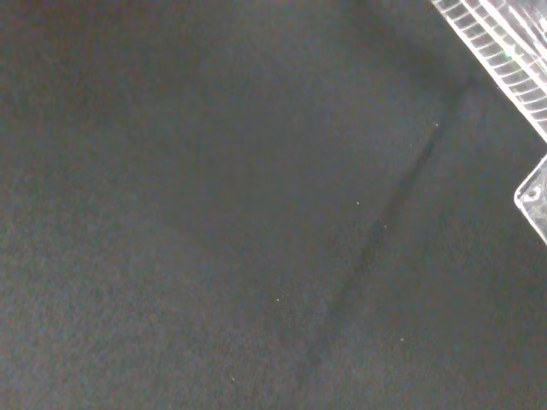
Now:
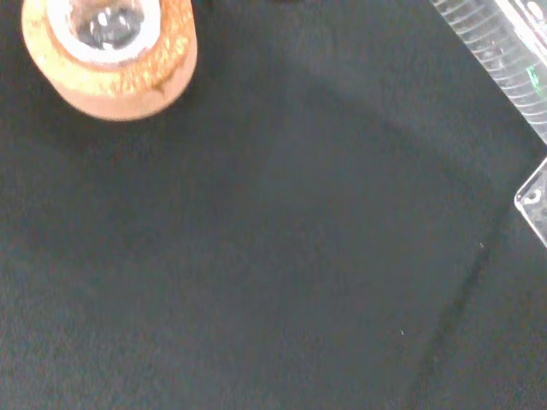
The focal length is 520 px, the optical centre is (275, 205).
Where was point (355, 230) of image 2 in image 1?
[320, 104]
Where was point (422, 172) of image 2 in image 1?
[388, 50]
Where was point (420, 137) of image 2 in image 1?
[389, 12]
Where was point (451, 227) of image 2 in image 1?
[410, 106]
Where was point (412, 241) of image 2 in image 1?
[373, 117]
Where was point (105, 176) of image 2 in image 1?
[62, 30]
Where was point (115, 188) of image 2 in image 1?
[73, 44]
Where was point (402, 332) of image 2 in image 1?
[357, 202]
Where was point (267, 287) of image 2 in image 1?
[233, 156]
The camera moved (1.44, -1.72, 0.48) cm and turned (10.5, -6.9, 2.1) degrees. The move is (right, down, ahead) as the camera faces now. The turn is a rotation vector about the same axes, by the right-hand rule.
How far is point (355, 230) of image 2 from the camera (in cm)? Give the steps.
In image 1: (320, 104)
Lens distortion: small
Without the rotation = (320, 104) rotated by (-10.5, 6.9, -2.1) degrees = (381, 197)
Disparity in y = 197 - 230 = -33 px
Pixels from centre = 197 - 205 = -8 px
Depth = (focal length * move down - pixels from centre * move ahead) / disparity = (520 * (-1.72) - (-8) * 0.48) / (-33) = (-894.4 - (-3.84)) / (-33) = -890.56 / (-33) = 27.0 cm
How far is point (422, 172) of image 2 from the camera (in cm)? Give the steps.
In image 1: (388, 50)
Lens distortion: small
Without the rotation = (388, 50) rotated by (-10.5, 6.9, -2.1) degrees = (446, 141)
Disparity in y = 141 - 172 = -31 px
Pixels from centre = 141 - 205 = -64 px
Depth = (focal length * move down - pixels from centre * move ahead) / disparity = (520 * (-1.72) - (-64) * 0.48) / (-31) = (-894.4 - (-30.72)) / (-31) = -863.68 / (-31) = 27.9 cm
